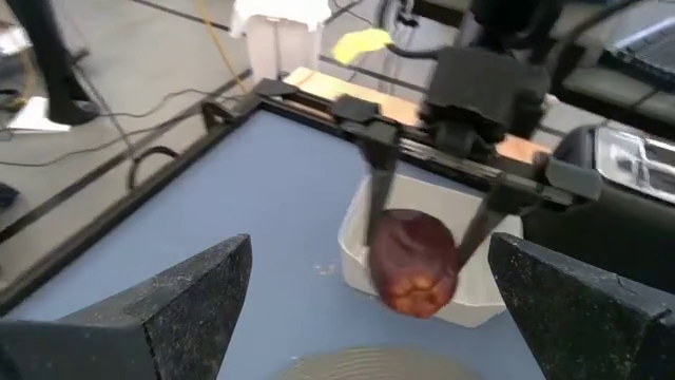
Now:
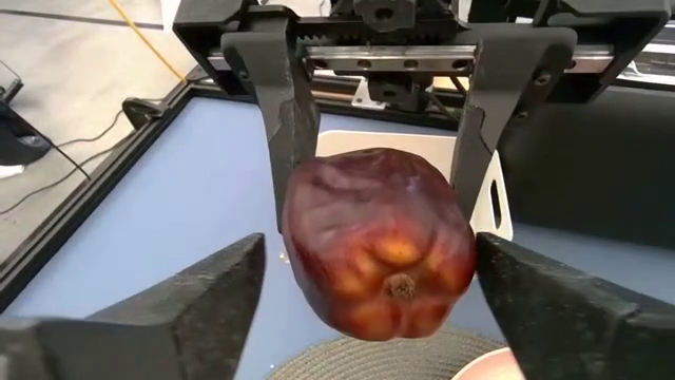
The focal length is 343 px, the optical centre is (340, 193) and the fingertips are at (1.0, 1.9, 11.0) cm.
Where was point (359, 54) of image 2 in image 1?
[431, 153]
